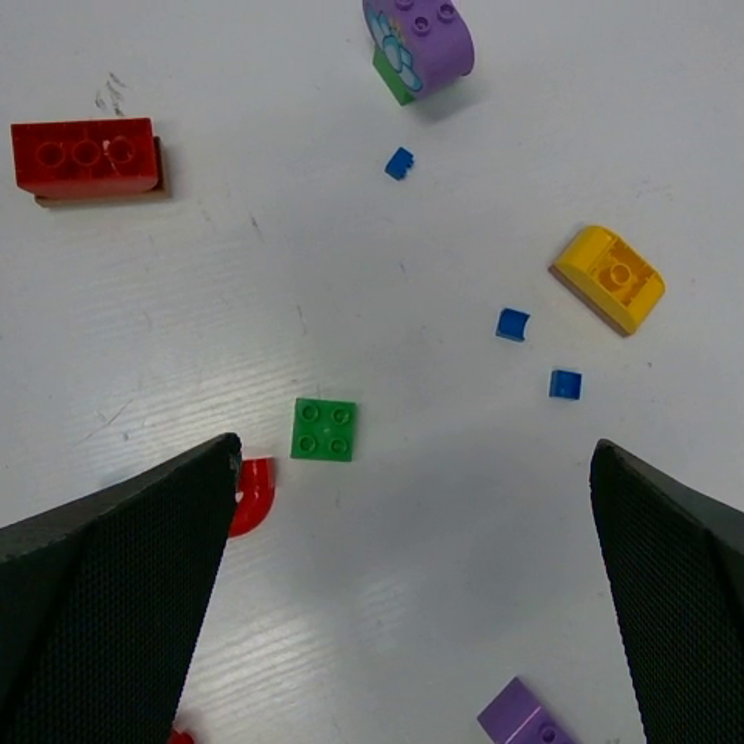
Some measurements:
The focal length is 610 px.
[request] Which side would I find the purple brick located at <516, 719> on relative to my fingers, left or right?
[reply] Right
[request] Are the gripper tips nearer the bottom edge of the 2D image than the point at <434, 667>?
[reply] No
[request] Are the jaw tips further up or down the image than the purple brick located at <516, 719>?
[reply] Up
